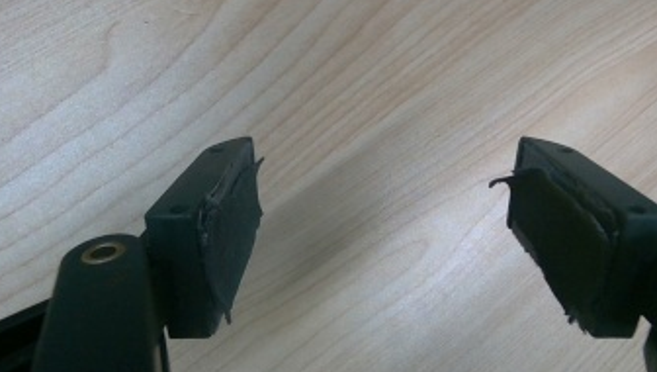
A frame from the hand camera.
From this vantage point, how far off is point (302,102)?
6 in
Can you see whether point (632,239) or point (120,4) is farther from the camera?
point (120,4)
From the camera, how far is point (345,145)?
6 in
